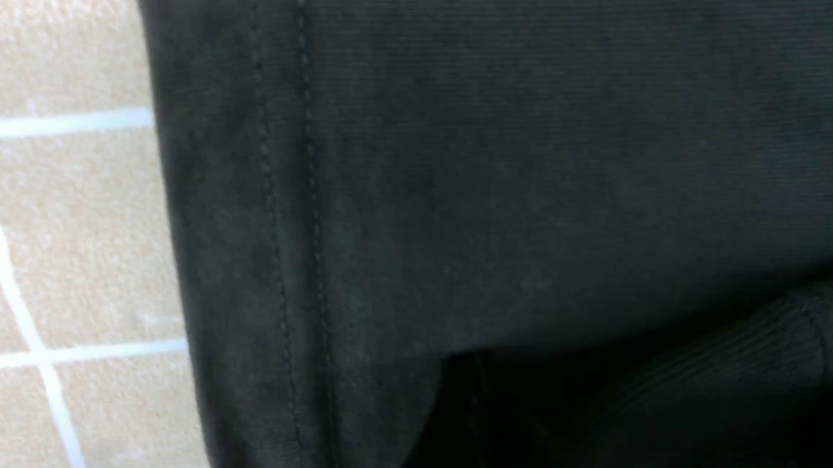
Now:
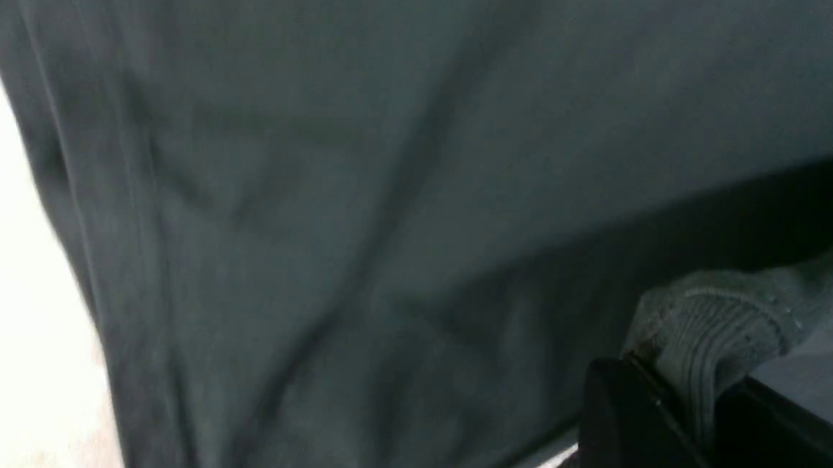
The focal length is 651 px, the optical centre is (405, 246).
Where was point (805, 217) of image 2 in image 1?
out of view
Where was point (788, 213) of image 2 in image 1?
out of view
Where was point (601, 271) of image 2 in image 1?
out of view
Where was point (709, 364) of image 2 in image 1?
on the gripper
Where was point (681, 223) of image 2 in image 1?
out of view
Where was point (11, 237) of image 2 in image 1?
out of view
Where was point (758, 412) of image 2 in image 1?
on the gripper
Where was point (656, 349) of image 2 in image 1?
on the gripper
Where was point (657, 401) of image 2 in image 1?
on the gripper
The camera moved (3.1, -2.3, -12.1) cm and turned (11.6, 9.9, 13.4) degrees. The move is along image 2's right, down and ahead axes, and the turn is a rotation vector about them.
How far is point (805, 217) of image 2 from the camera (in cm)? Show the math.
Match in image 1: out of view, so can't triangulate
Depth by eye ≈ 24.8 cm
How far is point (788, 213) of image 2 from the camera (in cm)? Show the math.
Match in image 1: out of view, so can't triangulate
Depth by eye ≈ 24.8 cm
